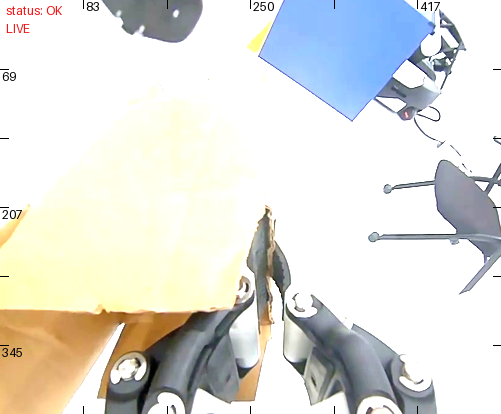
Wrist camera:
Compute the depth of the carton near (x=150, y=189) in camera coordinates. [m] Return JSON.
{"result_m": 0.091}
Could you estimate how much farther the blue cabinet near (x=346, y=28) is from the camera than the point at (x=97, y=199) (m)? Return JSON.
{"result_m": 1.244}
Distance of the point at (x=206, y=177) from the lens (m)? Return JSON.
{"result_m": 0.096}
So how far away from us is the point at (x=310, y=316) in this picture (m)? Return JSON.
{"result_m": 0.080}
